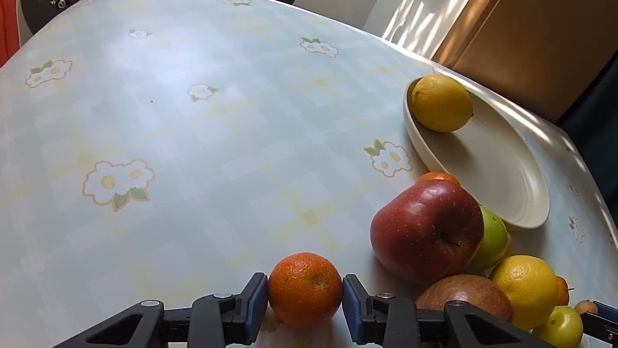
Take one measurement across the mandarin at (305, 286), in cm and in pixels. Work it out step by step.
Actual size: about 3.5 cm
Edge pixels: (305, 252), (305, 328)
Apparent size = 328 - 252 = 76 px
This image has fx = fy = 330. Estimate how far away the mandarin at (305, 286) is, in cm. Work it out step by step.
Depth = focal length * actual size / apparent size = 330 * 3.5 / 76 = 15.2 cm
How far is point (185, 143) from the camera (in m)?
0.211
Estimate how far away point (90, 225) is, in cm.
15.8
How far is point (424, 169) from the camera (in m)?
0.275
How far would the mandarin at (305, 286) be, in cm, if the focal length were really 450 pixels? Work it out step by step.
Depth = focal length * actual size / apparent size = 450 * 3.5 / 76 = 20.7 cm
